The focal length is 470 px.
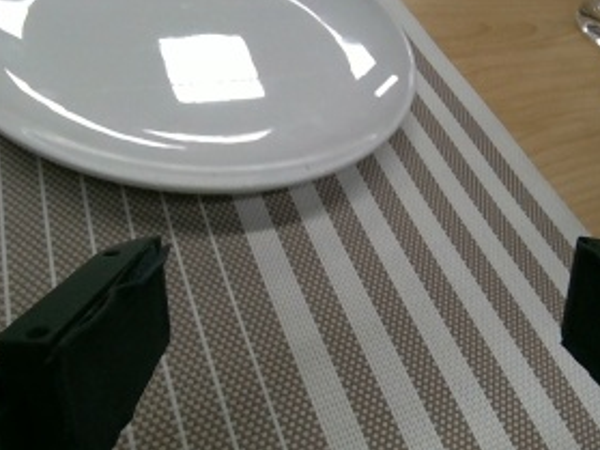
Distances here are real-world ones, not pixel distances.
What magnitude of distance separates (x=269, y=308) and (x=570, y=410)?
0.356 feet

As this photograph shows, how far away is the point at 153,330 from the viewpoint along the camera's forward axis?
0.082m

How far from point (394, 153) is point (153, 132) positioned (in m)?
0.104

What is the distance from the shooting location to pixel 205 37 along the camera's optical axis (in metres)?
0.230

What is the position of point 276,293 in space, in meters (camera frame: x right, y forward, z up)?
(-0.008, 0.159, -0.023)

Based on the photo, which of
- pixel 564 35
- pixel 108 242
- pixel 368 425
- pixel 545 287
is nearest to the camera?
pixel 368 425

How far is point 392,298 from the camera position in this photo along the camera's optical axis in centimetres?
16.6

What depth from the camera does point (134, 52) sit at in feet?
0.698

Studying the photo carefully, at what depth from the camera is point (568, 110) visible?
0.863 ft

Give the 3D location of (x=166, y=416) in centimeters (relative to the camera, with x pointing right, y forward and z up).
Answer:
(-3.7, 13.1, -5.3)

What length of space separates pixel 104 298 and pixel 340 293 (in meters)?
0.104

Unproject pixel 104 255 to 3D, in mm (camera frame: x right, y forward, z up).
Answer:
(-33, 81, -5)

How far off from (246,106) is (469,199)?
0.107 m

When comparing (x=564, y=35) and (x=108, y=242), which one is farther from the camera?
(x=564, y=35)

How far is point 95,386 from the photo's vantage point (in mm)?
67

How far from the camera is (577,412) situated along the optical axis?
0.503ft

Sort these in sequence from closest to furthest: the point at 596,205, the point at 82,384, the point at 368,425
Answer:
the point at 82,384 → the point at 368,425 → the point at 596,205

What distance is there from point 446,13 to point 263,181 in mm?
214

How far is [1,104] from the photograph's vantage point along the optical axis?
0.164 metres

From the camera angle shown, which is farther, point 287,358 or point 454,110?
point 454,110

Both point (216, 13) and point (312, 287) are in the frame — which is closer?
point (312, 287)

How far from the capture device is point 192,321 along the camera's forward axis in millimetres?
148

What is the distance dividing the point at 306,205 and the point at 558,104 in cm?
18.0
